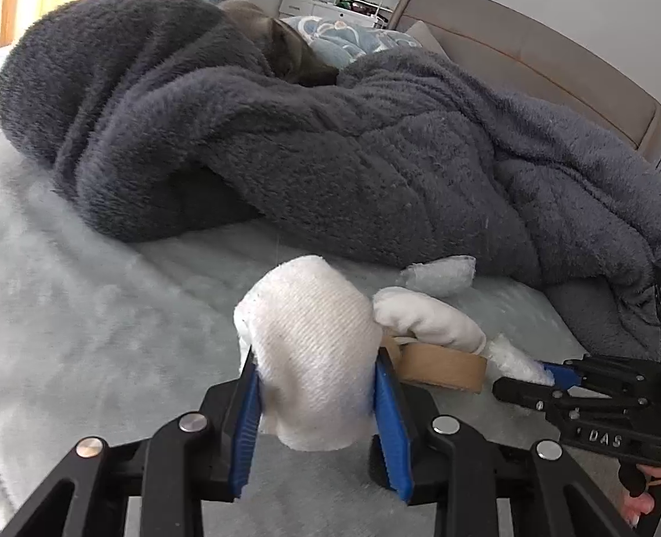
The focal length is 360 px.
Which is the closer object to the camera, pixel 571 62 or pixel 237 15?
pixel 237 15

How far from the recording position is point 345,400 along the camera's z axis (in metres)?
0.10

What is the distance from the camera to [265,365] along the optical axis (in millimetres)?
105

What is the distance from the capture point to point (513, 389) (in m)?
0.21

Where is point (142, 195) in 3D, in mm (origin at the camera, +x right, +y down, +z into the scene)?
(-117, -45, 197)

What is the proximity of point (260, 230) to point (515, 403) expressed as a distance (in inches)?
9.46

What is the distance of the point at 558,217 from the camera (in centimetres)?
33.7

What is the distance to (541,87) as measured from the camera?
134.0cm

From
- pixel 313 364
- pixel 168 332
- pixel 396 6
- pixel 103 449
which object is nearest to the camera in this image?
pixel 103 449

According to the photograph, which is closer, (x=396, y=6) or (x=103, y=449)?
(x=103, y=449)

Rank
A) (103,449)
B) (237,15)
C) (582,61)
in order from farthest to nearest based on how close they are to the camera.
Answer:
(582,61)
(237,15)
(103,449)

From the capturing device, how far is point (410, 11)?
1597mm

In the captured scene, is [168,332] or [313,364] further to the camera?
[168,332]

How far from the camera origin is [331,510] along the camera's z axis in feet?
0.45

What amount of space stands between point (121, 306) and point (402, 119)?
314 mm

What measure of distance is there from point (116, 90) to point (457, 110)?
0.38 meters

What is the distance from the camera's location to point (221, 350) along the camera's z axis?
188 mm

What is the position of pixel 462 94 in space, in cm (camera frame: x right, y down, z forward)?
(17.5, -22.7, 40.6)

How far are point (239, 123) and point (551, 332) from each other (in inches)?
13.70

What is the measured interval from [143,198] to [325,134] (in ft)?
0.47

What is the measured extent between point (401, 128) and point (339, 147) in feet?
0.38

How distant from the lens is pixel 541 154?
0.37 metres

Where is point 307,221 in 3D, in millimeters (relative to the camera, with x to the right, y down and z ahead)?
(-16, -33, 251)
